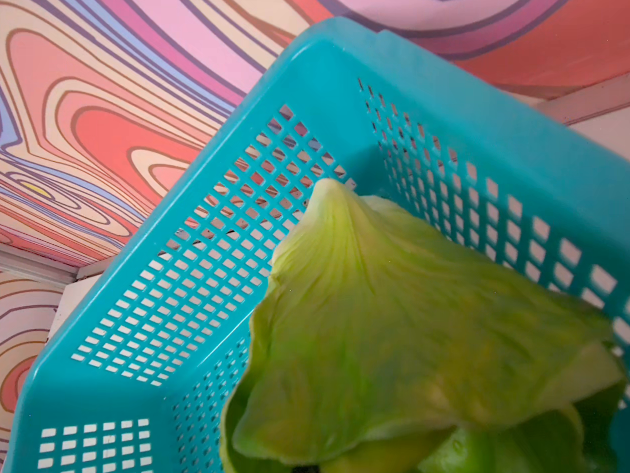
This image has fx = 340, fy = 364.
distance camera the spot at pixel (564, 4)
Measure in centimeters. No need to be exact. Approximately 19 cm
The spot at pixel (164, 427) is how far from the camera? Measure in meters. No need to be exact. Approximately 0.30 m
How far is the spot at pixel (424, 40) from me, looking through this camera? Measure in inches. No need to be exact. Approximately 8 in
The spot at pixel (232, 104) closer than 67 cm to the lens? Yes
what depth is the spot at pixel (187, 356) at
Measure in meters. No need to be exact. Approximately 0.30 m
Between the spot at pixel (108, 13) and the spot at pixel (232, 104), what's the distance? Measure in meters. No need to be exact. Approximately 0.09 m
